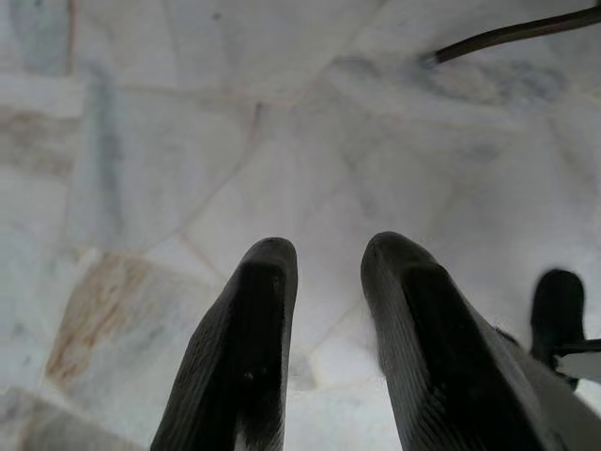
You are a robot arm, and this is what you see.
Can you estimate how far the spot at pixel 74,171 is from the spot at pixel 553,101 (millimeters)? 937 millimeters
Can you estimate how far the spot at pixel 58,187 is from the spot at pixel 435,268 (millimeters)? 923 millimeters
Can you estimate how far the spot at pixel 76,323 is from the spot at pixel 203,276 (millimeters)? 284 millimeters
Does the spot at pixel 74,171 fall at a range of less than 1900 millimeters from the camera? Yes
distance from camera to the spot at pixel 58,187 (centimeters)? 80.9 centimeters
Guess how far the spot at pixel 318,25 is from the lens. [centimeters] 73.9 centimeters
